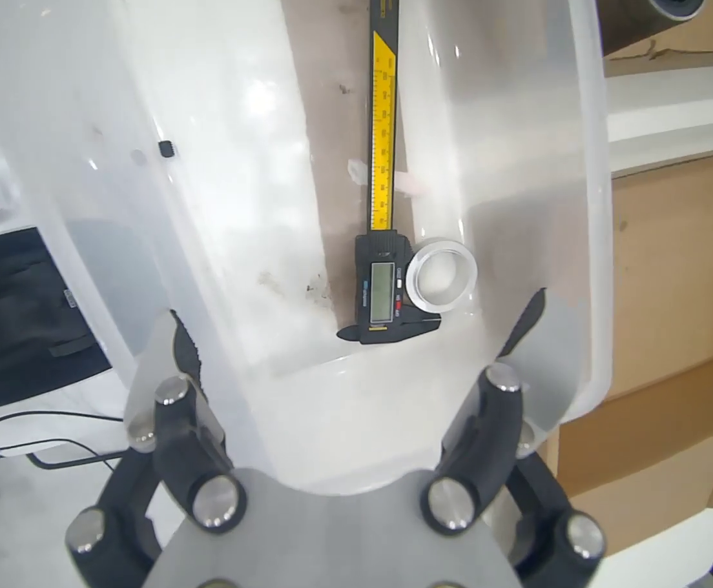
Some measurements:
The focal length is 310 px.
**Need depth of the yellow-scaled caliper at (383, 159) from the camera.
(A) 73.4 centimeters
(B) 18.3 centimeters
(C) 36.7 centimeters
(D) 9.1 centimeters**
(B)

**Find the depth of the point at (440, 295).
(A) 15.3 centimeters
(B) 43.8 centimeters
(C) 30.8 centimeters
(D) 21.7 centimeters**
(D)

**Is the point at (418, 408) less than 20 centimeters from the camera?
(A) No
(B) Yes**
(A)

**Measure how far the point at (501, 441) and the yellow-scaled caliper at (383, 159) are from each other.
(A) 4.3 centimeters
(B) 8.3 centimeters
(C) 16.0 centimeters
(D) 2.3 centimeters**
(C)

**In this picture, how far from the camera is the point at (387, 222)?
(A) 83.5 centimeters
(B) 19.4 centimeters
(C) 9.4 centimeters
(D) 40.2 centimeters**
(B)

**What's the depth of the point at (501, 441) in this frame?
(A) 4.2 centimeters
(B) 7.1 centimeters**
(B)

